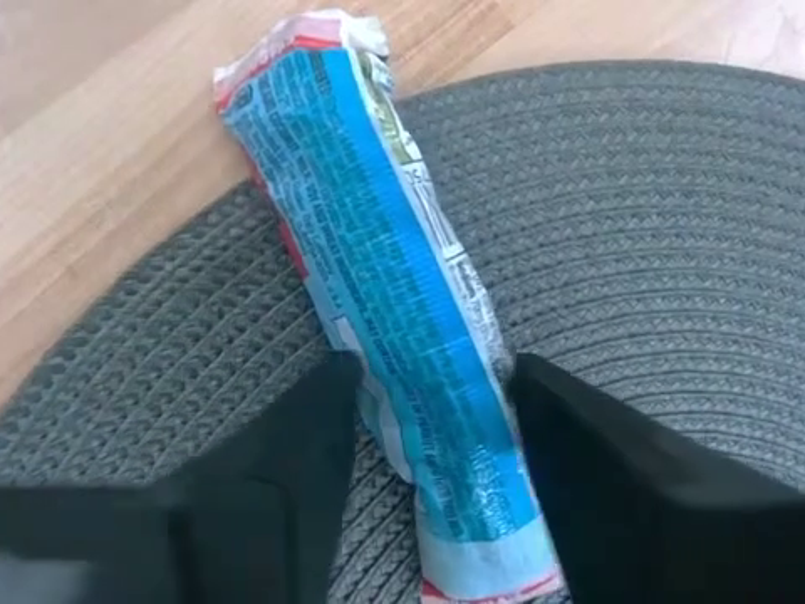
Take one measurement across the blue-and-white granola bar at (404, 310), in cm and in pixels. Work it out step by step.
Actual size ≈ 3.3 cm
Endpoints: (330, 340), (480, 280)
Apparent size = √((480 - 330)² + (340 - 280)²) = 162 px
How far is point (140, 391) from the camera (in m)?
0.11
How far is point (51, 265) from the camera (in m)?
0.11
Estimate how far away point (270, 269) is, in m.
0.12
